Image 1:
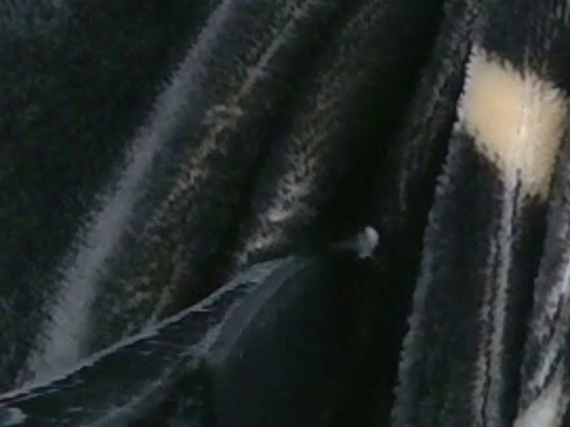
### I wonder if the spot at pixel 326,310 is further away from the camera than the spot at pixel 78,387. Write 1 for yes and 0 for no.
1

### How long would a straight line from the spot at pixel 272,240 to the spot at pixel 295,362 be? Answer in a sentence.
The direct distance between the spot at pixel 272,240 and the spot at pixel 295,362 works out to 0.021 m.

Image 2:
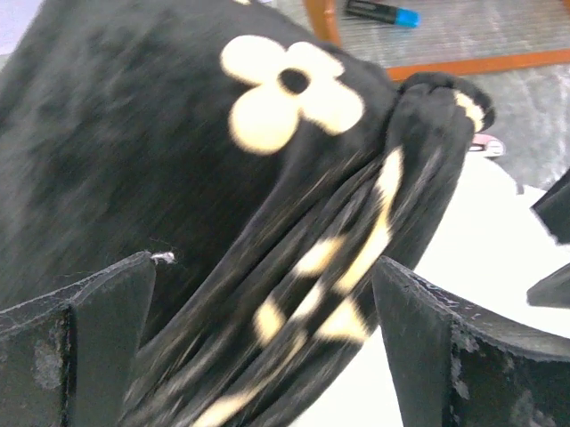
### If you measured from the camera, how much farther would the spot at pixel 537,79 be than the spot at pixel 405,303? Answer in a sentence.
The depth offset of the spot at pixel 537,79 relative to the spot at pixel 405,303 is 0.481 m.

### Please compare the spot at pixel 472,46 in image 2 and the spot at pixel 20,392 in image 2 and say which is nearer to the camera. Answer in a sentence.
For the spot at pixel 472,46 in image 2 versus the spot at pixel 20,392 in image 2, closer to the camera is the spot at pixel 20,392 in image 2.

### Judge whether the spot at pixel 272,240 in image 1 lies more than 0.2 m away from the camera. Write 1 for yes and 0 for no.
0

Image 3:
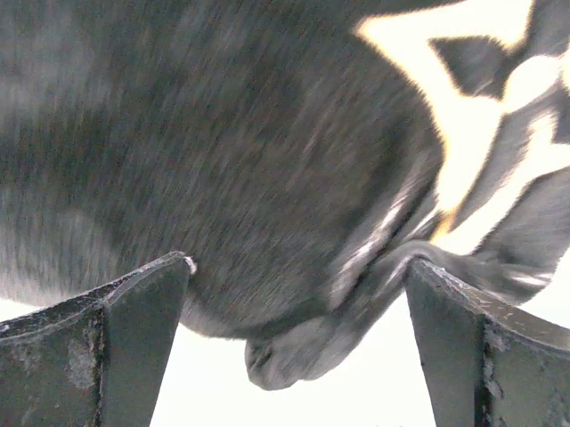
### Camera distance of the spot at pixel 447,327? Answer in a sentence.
As far as I can tell, the spot at pixel 447,327 is 0.100 m from the camera.

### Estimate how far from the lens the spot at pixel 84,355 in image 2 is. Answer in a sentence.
The z-distance from the camera to the spot at pixel 84,355 in image 2 is 0.094 m.

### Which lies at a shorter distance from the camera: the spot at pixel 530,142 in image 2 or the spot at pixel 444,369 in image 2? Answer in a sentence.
Between the spot at pixel 530,142 in image 2 and the spot at pixel 444,369 in image 2, the one more in the foreground is the spot at pixel 444,369 in image 2.

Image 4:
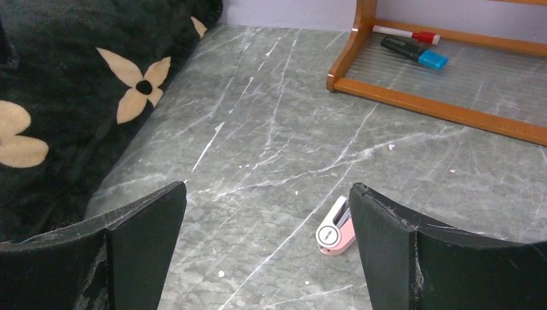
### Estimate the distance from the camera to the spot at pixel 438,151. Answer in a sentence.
The z-distance from the camera to the spot at pixel 438,151 is 0.356 m.

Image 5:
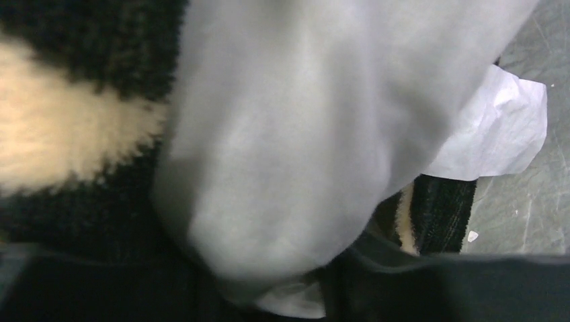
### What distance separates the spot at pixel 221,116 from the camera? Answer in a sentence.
From the lens, the spot at pixel 221,116 is about 0.064 m away.

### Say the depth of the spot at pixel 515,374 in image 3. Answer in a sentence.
The distance between the lens and the spot at pixel 515,374 in image 3 is 0.067 m.

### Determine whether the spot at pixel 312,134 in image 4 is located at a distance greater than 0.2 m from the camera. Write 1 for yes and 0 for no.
1

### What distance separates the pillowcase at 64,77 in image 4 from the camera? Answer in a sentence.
The pillowcase at 64,77 in image 4 has a depth from the camera of 0.379 m.

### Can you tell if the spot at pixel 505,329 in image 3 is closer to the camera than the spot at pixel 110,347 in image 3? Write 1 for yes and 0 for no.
1

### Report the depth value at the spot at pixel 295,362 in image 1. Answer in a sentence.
The spot at pixel 295,362 in image 1 has a depth from the camera of 0.120 m.

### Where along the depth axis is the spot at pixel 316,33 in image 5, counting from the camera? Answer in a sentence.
The range from the camera to the spot at pixel 316,33 in image 5 is 0.065 m.

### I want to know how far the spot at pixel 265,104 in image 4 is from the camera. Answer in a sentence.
As far as I can tell, the spot at pixel 265,104 in image 4 is 0.466 m from the camera.

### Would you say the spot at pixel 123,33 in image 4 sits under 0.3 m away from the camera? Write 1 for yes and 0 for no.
0

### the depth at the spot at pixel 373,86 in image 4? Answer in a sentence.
As far as I can tell, the spot at pixel 373,86 in image 4 is 0.418 m from the camera.

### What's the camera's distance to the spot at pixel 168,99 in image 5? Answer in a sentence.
The spot at pixel 168,99 in image 5 sits 0.062 m from the camera.

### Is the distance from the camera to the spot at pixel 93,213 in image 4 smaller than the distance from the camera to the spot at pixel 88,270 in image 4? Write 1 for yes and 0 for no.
0

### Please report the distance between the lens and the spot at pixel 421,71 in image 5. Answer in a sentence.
Seen from the camera, the spot at pixel 421,71 in image 5 lies at a depth of 0.079 m.

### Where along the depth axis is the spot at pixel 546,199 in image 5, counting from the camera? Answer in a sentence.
The estimated depth of the spot at pixel 546,199 in image 5 from the camera is 0.248 m.

